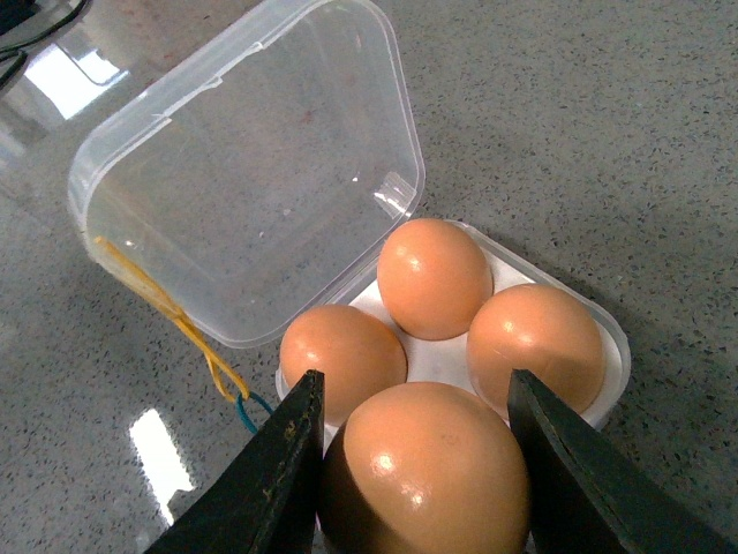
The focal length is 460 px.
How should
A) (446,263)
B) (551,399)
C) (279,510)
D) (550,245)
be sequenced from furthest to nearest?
(550,245)
(446,263)
(551,399)
(279,510)

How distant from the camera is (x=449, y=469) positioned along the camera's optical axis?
7.4 centimetres

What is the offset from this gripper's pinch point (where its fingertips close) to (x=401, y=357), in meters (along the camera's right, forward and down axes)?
(0.003, 0.059, 0.003)

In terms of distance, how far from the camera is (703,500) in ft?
0.441

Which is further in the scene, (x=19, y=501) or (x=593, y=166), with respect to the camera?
(x=19, y=501)

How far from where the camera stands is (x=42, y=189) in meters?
0.433

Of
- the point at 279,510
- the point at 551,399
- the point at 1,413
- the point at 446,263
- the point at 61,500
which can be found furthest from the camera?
the point at 1,413

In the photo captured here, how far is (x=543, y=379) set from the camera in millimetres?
122

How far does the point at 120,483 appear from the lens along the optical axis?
0.220 m

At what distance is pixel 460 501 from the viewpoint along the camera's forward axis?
7.2 centimetres

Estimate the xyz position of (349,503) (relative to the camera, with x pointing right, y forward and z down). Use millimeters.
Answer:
(-3, 77, 37)

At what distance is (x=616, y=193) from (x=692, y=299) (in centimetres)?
5.9

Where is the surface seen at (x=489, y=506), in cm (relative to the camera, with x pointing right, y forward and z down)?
(1.9, 7.3, 3.6)

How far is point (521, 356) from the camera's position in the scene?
4.85 inches

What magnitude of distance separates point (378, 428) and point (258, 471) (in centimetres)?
2.2

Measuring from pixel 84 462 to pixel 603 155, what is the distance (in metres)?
0.301

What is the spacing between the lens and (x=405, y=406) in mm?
83

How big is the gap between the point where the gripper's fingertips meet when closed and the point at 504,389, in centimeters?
4.2

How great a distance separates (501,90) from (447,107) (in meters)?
0.032

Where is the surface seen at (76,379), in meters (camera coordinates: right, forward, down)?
(-0.175, 0.272, 0.057)

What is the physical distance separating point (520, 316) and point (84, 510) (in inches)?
8.88

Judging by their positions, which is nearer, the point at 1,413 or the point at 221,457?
the point at 221,457

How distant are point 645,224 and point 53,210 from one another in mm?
451

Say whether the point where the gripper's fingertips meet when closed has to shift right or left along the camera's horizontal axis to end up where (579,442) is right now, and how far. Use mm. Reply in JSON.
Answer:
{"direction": "right", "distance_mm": 26}

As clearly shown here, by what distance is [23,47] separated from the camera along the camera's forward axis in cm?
69.0

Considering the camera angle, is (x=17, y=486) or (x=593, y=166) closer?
(x=593, y=166)

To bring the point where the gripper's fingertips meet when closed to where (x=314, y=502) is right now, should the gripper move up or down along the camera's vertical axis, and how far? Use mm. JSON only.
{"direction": "down", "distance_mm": 20}
